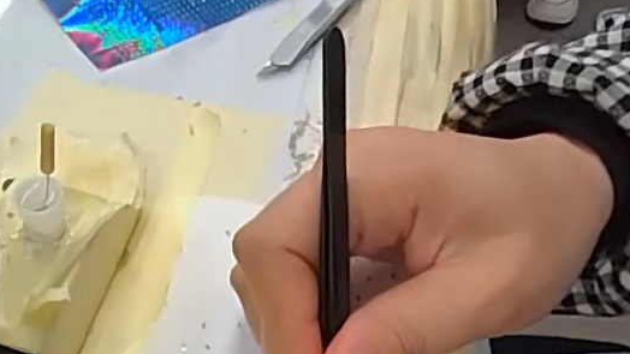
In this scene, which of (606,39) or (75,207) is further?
(606,39)

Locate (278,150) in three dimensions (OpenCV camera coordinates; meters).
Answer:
(-0.015, -0.011, 0.288)

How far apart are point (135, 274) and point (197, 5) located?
0.158 metres

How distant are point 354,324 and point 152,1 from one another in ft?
0.735

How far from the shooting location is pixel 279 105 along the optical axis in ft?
1.020

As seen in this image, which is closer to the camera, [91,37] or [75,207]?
[75,207]

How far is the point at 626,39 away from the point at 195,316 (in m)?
0.201

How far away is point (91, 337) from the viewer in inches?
8.81

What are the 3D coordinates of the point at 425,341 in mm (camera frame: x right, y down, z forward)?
(26, 40, 179)

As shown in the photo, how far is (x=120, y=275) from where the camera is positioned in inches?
9.48

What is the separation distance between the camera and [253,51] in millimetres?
328

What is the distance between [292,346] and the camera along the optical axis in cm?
17.5

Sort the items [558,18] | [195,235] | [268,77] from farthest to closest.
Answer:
[558,18] → [268,77] → [195,235]

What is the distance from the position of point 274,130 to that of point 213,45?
2.42 inches

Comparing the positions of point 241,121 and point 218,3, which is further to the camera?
point 218,3

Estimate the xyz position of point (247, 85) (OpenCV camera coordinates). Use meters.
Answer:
(-0.031, -0.041, 0.313)

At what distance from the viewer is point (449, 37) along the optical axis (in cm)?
34.4

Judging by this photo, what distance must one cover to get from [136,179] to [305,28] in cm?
13.8

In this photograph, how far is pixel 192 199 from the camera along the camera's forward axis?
0.268m

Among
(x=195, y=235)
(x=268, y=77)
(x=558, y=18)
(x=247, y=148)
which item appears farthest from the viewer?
(x=558, y=18)

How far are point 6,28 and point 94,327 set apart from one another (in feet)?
0.569

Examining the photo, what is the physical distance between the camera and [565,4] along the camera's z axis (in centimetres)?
171.1

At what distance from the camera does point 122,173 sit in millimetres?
226
